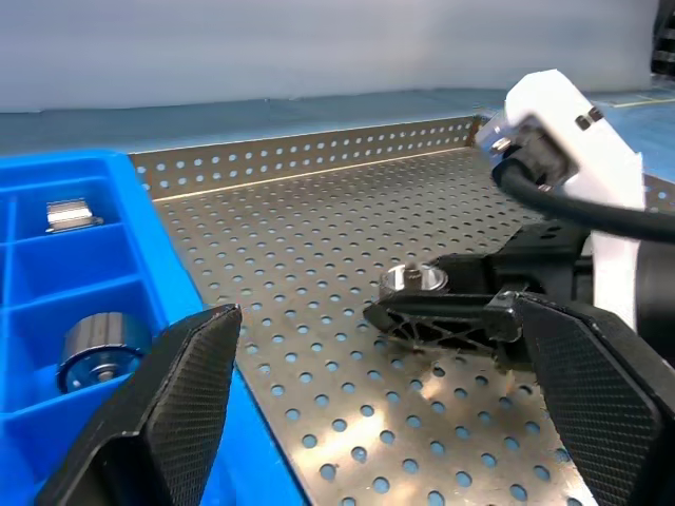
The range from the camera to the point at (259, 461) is 0.109 metres.
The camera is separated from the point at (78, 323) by 0.170 metres.
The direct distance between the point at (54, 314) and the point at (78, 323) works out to 0.012 metres.
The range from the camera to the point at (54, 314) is 0.171 metres.
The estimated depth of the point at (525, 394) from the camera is 0.201 metres.
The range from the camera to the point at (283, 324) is 0.229 metres.
